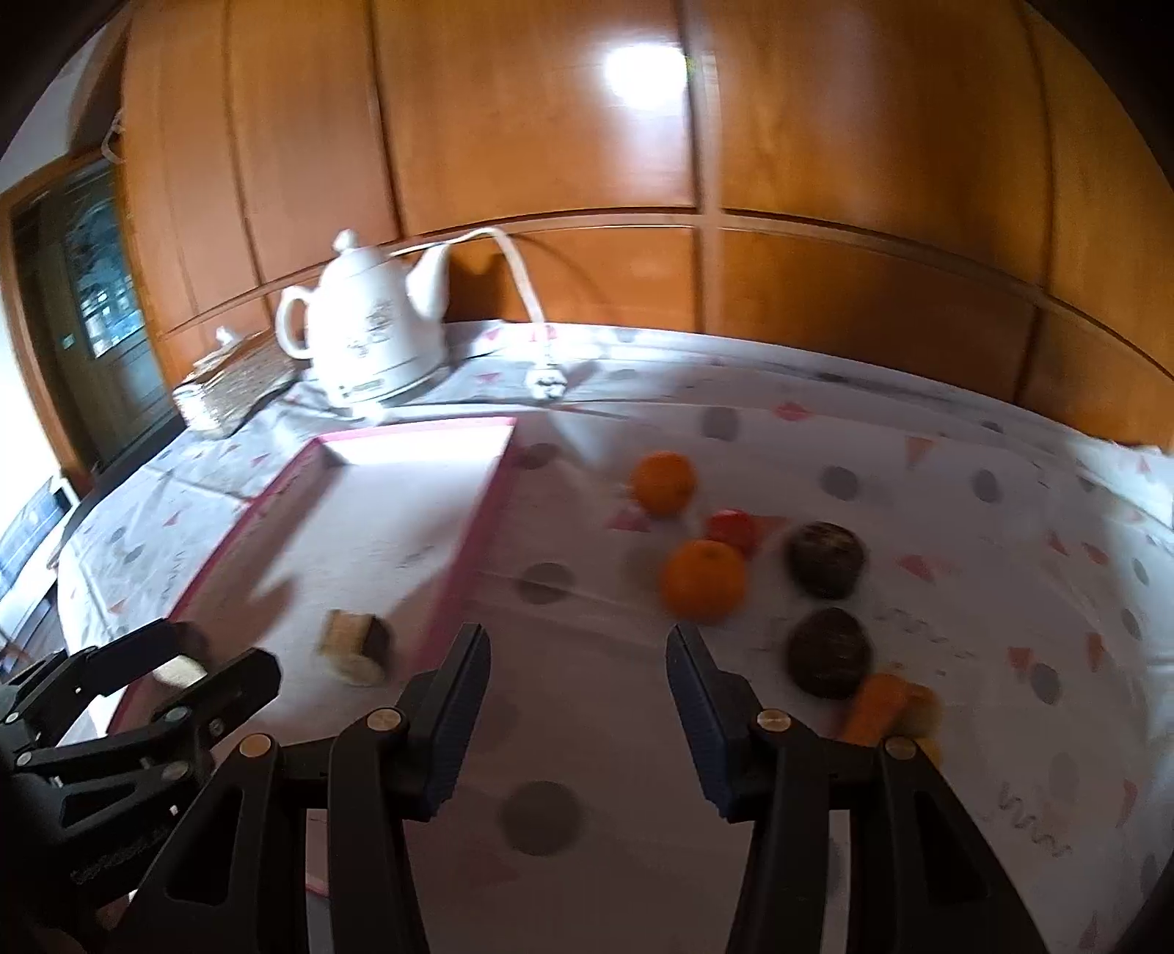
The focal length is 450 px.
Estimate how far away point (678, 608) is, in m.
0.204
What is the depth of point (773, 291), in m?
0.385
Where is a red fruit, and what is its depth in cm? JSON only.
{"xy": [731, 529], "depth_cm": 22.8}
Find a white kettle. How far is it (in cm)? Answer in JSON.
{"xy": [366, 330], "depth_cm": 38.3}
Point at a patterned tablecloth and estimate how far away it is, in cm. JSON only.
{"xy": [843, 439], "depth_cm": 28.9}
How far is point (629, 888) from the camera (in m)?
0.117
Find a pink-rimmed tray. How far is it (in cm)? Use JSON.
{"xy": [469, 557], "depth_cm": 22.9}
